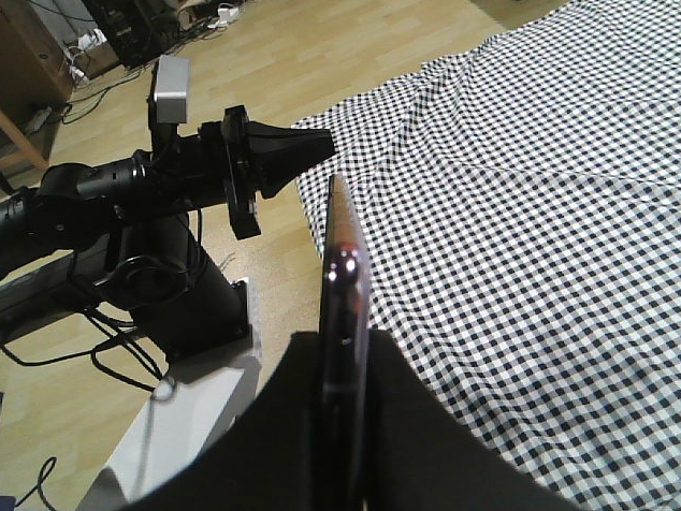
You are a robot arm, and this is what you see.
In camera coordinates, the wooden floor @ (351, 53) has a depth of 264.3 cm.
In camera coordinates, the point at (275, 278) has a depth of 173.5 cm.
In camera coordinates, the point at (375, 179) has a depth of 112.0 cm.
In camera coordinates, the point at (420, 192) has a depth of 105.3 cm.
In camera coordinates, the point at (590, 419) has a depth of 64.7 cm.
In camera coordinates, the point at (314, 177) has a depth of 120.0 cm.
